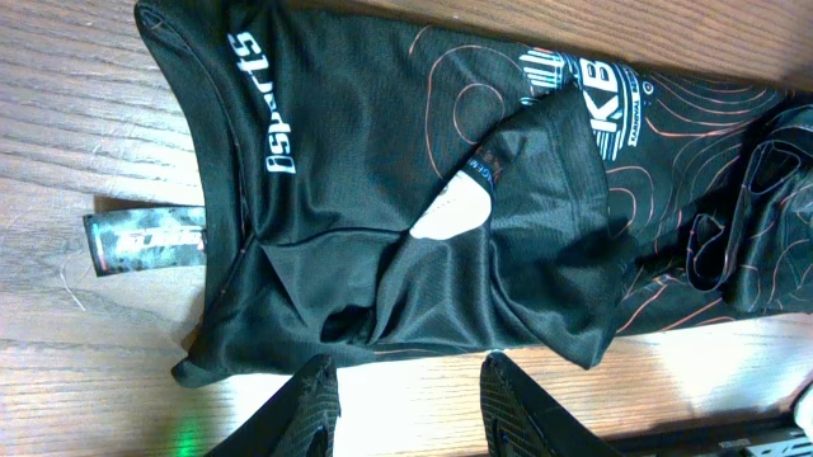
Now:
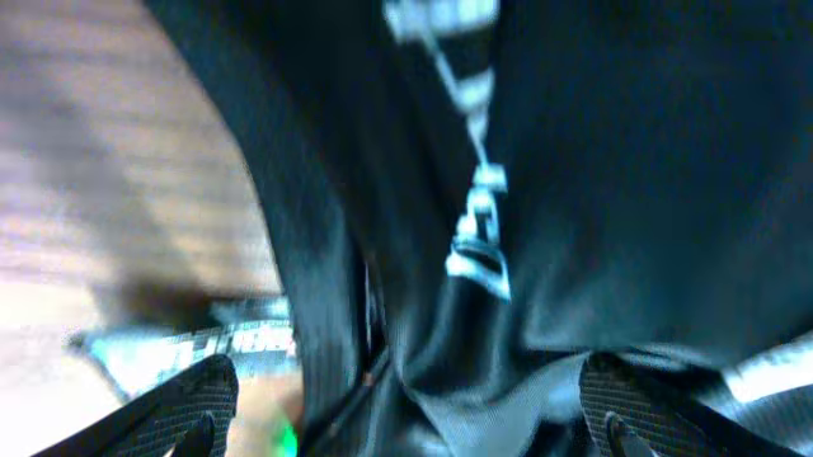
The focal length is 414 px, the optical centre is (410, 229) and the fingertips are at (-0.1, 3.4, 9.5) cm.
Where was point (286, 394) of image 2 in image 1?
[190, 292]
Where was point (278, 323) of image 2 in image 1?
[192, 228]
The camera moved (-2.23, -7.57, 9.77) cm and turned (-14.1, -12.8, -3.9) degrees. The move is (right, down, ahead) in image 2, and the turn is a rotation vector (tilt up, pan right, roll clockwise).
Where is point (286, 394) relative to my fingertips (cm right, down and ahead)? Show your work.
Match in image 1: (190, 292)
Lens distortion: small
With the camera's turn undone = (190, 292) rotated by (14.1, 12.8, 3.9) degrees = (298, 177)
Parallax in y = 177 - 394 = -217 px
Pixels from centre = 177 - 229 = -52 px
Depth = (focal length * move down - pixels from centre * move ahead) / parallax = (414 * (-7.57) - (-52) * 9.77) / (-217) = (-3133.98 - (-508.04)) / (-217) = -2625.94 / (-217) = 12.1 cm
Right of the camera = (x - centre x) * depth / focal length = (286 - 410) * 12.1 / 414 = -3.6 cm
Down from the camera = (y - centre y) * depth / focal length = (394 - 229) * 12.1 / 414 = 4.8 cm
From the fingertips = (right, down, depth) - fingertips = (-3.6, 4.8, 12.1) - (-0.1, 3.4, 9.5) = (-3.5, 1.4, 2.6) cm
Between the fingers? no
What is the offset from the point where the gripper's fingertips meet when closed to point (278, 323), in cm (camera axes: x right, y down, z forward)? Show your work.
Match in image 1: (192, 228)
Lens distortion: small
With the camera's turn undone = (192, 228) rotated by (14.1, 12.8, 3.9) degrees = (298, 117)
Parallax in y = 117 - 323 = -206 px
Pixels from centre = 117 - 229 = -112 px
Depth = (focal length * move down - pixels from centre * move ahead) / parallax = (414 * (-7.57) - (-112) * 9.77) / (-206) = (-3133.98 - (-1094.24)) / (-206) = -2039.74 / (-206) = 9.9 cm
Right of the camera = (x - centre x) * depth / focal length = (278 - 410) * 9.9 / 414 = -3.2 cm
Down from the camera = (y - centre y) * depth / focal length = (323 - 229) * 9.9 / 414 = 2.2 cm
From the fingertips = (right, down, depth) - fingertips = (-3.2, 2.2, 9.9) - (-0.1, 3.4, 9.5) = (-3.1, -1.2, 0.4) cm
Between the fingers? maybe
